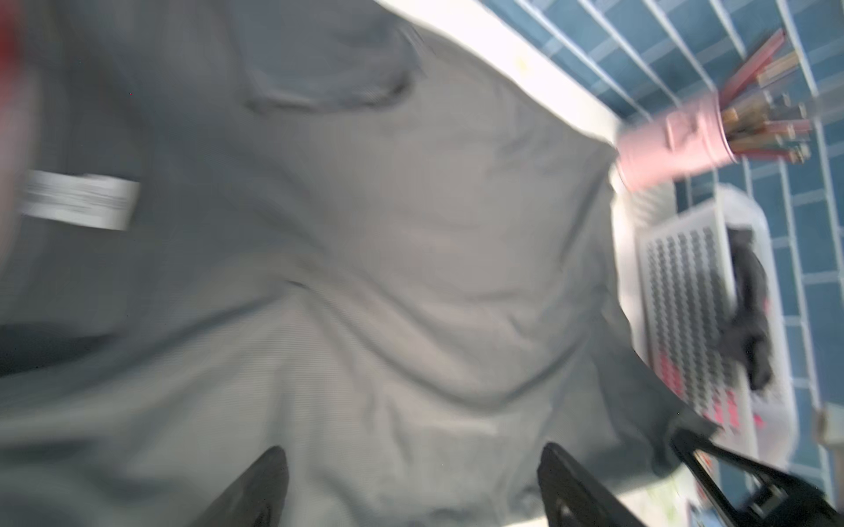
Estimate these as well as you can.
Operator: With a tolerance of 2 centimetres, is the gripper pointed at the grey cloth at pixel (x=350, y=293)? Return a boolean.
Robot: False
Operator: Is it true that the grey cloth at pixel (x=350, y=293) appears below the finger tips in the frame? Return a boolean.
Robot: False
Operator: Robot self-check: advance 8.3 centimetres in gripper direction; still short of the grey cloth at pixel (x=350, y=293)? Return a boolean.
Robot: True
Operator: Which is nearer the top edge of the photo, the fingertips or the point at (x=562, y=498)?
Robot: The fingertips
